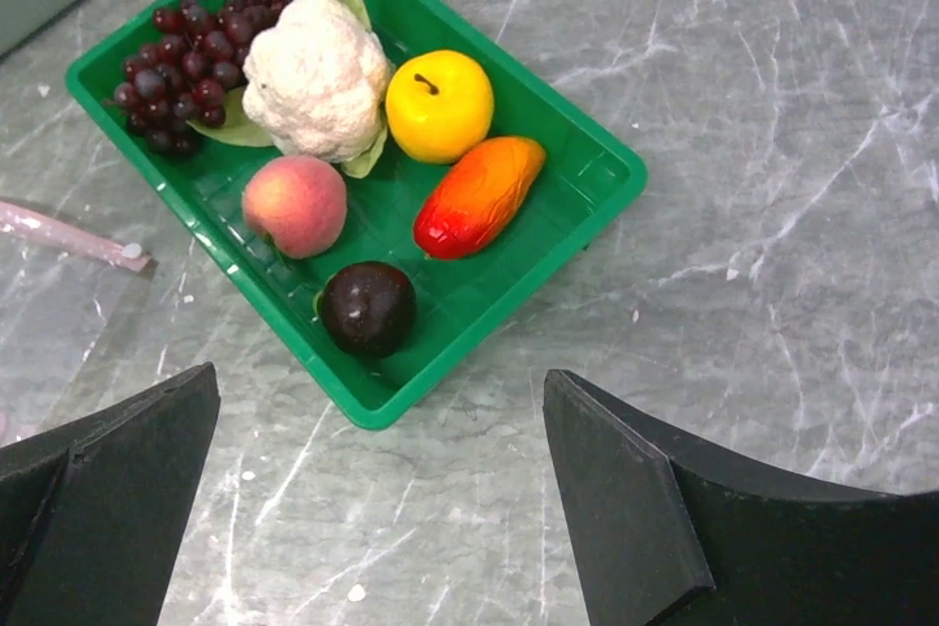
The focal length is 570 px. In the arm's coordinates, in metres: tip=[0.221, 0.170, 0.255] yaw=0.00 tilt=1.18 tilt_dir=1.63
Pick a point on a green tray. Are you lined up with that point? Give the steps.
Green tray: pixel (461, 347)
Where the gripper would land, going straight down: (447, 446)
Gap right in the image ≈ 0.014 m
Gap up in the image ≈ 0.053 m
Image right, in the arm's axes = (cos(yaw), sin(yaw)) = (cos(0.00), sin(0.00)) = (1.000, 0.000)
Image up, in the arm's axes = (-sin(yaw), cos(yaw)) = (0.000, 1.000)
Move = gap right × image right + gap up × image up = 0.014 × (1.000, 0.000) + 0.053 × (0.000, 1.000) = (0.014, 0.053) m
New position = tip + move = (0.221, 0.170) + (0.014, 0.053) = (0.235, 0.223) m
Distance to move = √(0.014² + 0.053²) = 0.055 m
Lined up (within 0.02 m)? 0.055 ≥ 0.02, so no
